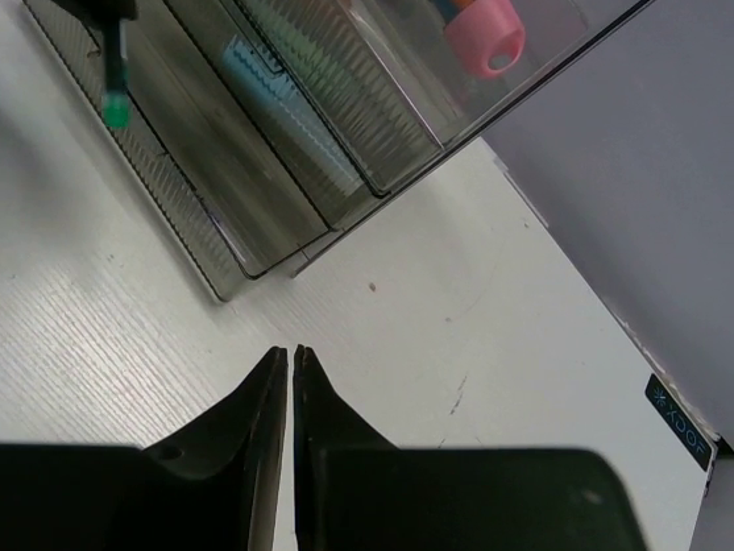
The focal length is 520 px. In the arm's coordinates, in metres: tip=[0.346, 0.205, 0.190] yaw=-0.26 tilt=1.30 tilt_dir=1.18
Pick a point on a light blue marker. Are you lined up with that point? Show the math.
Light blue marker: pixel (273, 92)
Spot straight below the gripper: (164, 433)
Gap right in the image ≈ 0.020 m
Gap up in the image ≈ 0.178 m
Image right, in the arm's axes = (cos(yaw), sin(yaw)) = (cos(-0.26), sin(-0.26)) = (0.966, -0.257)
Image up, in the arm's axes = (-sin(yaw), cos(yaw)) = (0.257, 0.966)
Move = gap right × image right + gap up × image up = 0.020 × (0.966, -0.257) + 0.178 × (0.257, 0.966) = (0.065, 0.167) m
Target = tip + move = (0.346, 0.205) + (0.065, 0.167) = (0.411, 0.372) m
Length of the move = √(0.065² + 0.167²) = 0.179 m
Lined up (within 0.02 m)? 0.179 ≥ 0.02, so no
